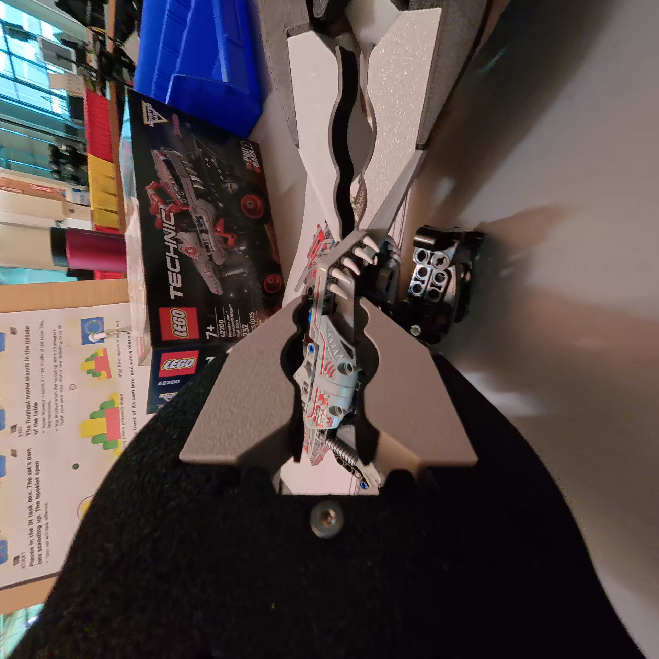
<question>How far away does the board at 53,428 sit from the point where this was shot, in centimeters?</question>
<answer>30.5</answer>
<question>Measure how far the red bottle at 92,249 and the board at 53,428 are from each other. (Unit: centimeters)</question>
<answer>25.7</answer>
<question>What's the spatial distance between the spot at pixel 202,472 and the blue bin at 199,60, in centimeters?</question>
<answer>62.6</answer>
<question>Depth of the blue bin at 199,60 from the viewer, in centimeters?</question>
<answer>44.3</answer>
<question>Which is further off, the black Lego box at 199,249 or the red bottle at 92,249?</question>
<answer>red bottle</answer>
